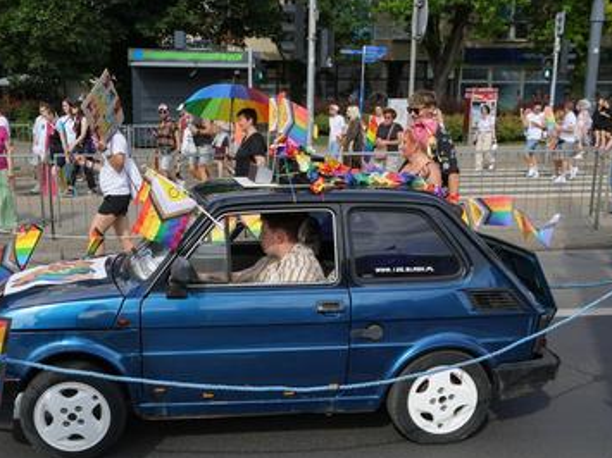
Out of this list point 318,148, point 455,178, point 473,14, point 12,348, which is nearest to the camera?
point 12,348

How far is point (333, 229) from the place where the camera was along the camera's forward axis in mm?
4493

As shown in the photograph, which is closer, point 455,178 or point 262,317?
point 262,317

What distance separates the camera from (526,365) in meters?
4.70

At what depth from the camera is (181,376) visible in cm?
424

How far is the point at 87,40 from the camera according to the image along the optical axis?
29.1 meters

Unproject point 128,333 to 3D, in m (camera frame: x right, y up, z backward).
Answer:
(-0.97, -0.57, -4.13)

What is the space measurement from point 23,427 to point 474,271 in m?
2.72

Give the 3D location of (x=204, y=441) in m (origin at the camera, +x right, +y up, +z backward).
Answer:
(-0.61, -1.27, -4.51)

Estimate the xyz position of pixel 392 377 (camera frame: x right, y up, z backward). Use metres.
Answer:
(0.49, -0.87, -4.49)

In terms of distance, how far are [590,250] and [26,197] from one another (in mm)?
8379

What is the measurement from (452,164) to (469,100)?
17305 mm

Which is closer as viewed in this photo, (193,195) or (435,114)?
(193,195)

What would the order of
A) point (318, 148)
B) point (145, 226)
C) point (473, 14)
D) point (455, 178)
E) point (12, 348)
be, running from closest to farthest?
point (12, 348) < point (145, 226) < point (455, 178) < point (318, 148) < point (473, 14)

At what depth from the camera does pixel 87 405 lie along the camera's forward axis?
4.13 m

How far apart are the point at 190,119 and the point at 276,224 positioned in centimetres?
1259

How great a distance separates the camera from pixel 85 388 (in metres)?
4.10

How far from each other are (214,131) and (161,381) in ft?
39.9

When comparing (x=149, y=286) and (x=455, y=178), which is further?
(x=455, y=178)

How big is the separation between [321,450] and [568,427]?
5.26ft

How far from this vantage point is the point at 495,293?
15.2 ft

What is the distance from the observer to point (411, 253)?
457 cm

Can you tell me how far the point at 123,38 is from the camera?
31.4m
